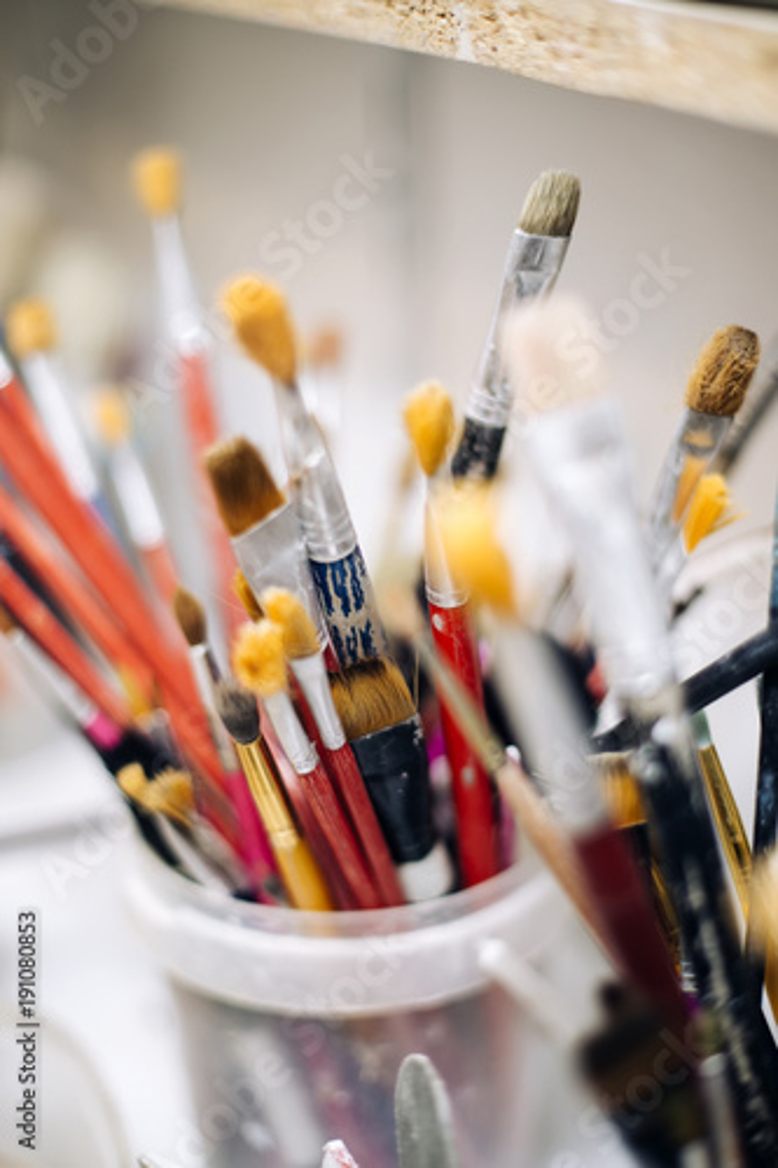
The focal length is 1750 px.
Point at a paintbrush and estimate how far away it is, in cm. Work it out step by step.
Pixel: (559, 751)
Edges: (452, 494), (676, 1026)
Size in the image = sqrt((676 - 452)**2 + (1026 - 494)**2) = 577 px
Real size ~ 12.4 cm
Depth = focal length * real size / size in the image = 1750 * 12.4 / 577 = 37.6 cm
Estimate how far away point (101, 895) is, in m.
0.619
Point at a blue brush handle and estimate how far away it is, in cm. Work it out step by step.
Pixel: (349, 608)
Edges: (337, 561), (363, 659)
Size in the image = sqrt((363 - 337)**2 + (659 - 561)**2) = 101 px
Real size ~ 2.6 cm
Depth = focal length * real size / size in the image = 1750 * 2.6 / 101 = 45.0 cm
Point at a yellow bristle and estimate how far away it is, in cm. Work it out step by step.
Pixel: (475, 547)
Edges: (456, 489), (498, 610)
Size in the image = sqrt((498 - 456)**2 + (610 - 489)**2) = 128 px
Real size ~ 2.7 cm
Depth = focal length * real size / size in the image = 1750 * 2.7 / 128 = 36.9 cm
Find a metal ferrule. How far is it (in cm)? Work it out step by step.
Pixel: (606, 540)
Edges: (571, 407), (648, 697)
Size in the image = sqrt((648 - 571)**2 + (697 - 407)**2) = 300 px
Real size ~ 6.1 cm
Depth = focal length * real size / size in the image = 1750 * 6.1 / 300 = 35.6 cm
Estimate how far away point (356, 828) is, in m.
0.461
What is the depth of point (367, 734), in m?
0.442
